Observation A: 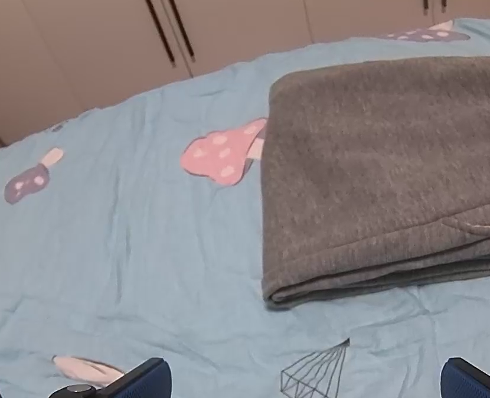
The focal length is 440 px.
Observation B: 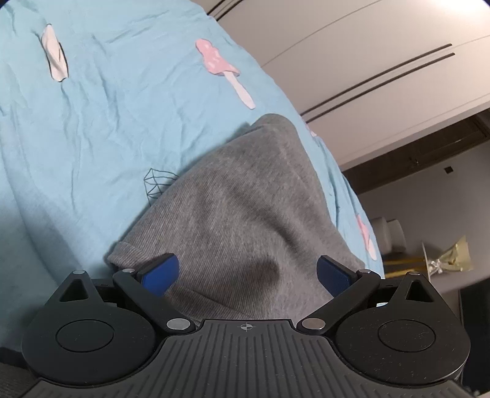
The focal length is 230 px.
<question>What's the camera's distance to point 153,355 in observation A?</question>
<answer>324 millimetres.</answer>
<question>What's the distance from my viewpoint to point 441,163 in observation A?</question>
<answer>Approximately 299 millimetres.</answer>
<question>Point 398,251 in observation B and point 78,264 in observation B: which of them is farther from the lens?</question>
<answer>Point 398,251 in observation B is more distant.</answer>
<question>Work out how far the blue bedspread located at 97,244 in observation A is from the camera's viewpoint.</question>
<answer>Somewhere near 423 millimetres.</answer>
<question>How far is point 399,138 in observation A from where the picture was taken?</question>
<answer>I'd estimate 337 millimetres.</answer>
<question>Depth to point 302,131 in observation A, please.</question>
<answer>Around 368 millimetres.</answer>
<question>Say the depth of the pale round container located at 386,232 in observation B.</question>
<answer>About 1787 millimetres from the camera.</answer>
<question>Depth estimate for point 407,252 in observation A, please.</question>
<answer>It's 264 millimetres away.</answer>
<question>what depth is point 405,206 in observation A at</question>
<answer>It's about 277 millimetres away.</answer>
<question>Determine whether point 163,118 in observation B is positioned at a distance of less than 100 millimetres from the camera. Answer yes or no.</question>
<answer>No</answer>
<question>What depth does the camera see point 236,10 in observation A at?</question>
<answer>Depth: 1281 millimetres.</answer>
